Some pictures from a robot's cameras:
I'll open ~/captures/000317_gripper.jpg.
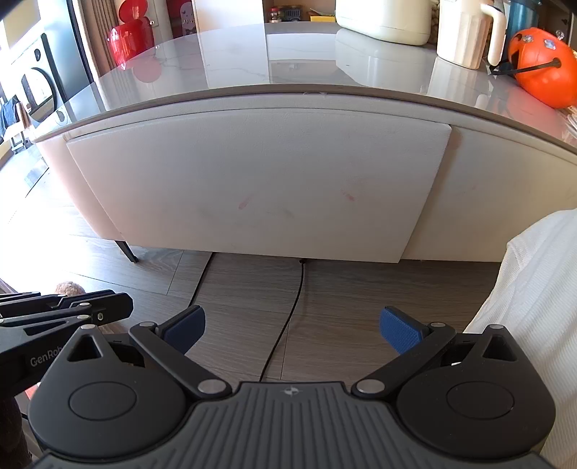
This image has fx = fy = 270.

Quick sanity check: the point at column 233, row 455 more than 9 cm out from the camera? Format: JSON {"answer": false}
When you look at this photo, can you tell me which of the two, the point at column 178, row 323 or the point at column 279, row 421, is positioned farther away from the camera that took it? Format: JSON {"answer": "point at column 178, row 323"}
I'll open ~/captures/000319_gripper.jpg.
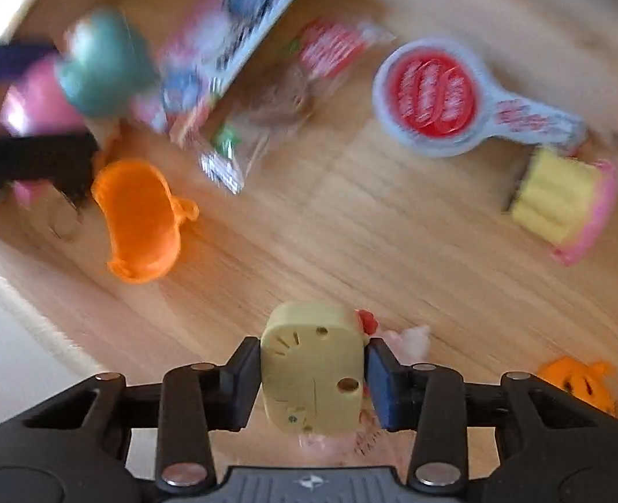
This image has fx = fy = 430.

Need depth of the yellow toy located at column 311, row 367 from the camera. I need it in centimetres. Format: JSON {"answer_cm": 12.6}
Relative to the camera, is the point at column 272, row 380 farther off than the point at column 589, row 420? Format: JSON {"answer": true}
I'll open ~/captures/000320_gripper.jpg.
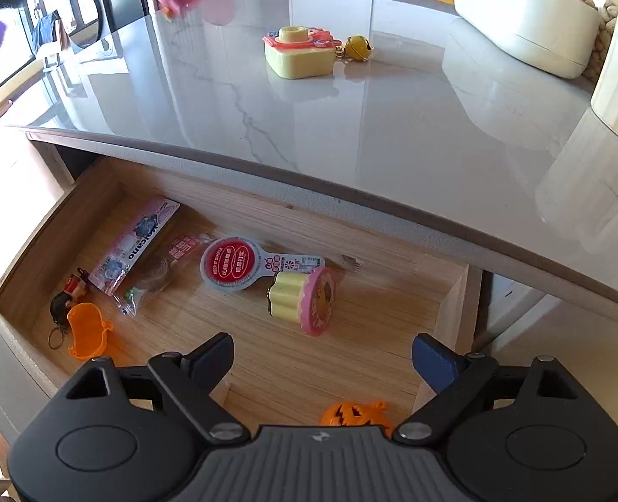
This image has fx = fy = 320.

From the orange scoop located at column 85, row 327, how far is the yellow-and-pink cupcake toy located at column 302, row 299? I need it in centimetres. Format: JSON {"answer_cm": 21.1}
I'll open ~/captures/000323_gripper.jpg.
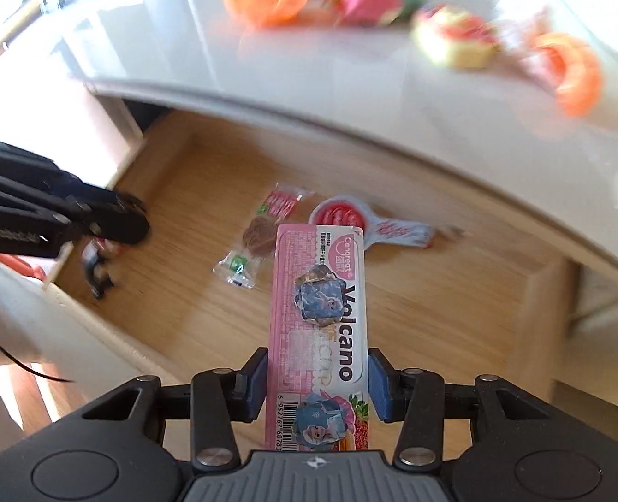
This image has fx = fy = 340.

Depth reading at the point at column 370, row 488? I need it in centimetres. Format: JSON {"answer_cm": 4.6}
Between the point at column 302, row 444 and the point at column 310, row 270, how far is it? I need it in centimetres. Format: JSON {"answer_cm": 7.0}
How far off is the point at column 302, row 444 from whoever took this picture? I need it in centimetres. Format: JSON {"answer_cm": 10.9}
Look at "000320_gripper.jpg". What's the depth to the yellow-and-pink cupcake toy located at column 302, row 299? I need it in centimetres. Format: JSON {"answer_cm": 23.9}
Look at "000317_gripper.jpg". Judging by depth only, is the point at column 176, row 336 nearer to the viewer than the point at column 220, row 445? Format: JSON {"answer": false}
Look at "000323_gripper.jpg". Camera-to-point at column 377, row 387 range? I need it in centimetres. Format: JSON {"answer_cm": 10.8}
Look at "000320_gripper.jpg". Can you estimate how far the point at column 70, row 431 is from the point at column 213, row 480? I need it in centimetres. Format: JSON {"answer_cm": 3.3}
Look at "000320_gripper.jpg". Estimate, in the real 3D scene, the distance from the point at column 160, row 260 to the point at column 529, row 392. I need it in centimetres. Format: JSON {"answer_cm": 32.2}
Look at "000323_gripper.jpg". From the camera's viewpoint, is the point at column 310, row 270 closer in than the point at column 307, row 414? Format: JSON {"answer": false}
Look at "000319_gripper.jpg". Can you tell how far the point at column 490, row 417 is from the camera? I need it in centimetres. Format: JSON {"answer_cm": 8.5}
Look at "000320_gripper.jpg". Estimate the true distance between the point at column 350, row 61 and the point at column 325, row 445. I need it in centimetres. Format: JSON {"answer_cm": 22.4}
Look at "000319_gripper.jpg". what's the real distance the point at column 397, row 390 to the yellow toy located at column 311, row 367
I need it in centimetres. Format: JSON {"answer_cm": 3.3}
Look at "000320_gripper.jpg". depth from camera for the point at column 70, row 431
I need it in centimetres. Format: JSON {"answer_cm": 4.3}
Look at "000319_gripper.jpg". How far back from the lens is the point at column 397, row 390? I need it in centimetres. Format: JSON {"answer_cm": 10.0}
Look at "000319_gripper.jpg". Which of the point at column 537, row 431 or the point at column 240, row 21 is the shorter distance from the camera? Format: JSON {"answer": "point at column 537, row 431"}
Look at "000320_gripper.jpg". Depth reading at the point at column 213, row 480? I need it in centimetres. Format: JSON {"answer_cm": 4.0}
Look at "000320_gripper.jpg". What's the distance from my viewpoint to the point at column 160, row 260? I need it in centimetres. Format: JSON {"answer_cm": 30.4}
